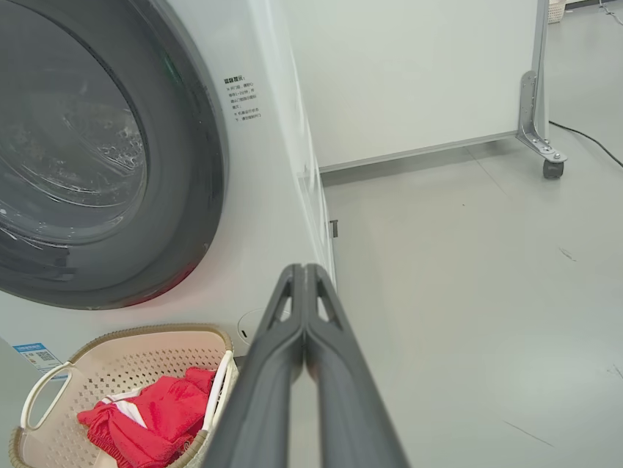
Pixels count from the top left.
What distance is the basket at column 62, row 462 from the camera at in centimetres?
46.2 centimetres
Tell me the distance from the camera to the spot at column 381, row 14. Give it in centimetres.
88.7 centimetres
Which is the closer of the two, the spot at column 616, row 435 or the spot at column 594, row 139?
the spot at column 616, row 435
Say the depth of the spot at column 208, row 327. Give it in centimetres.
53.6 centimetres
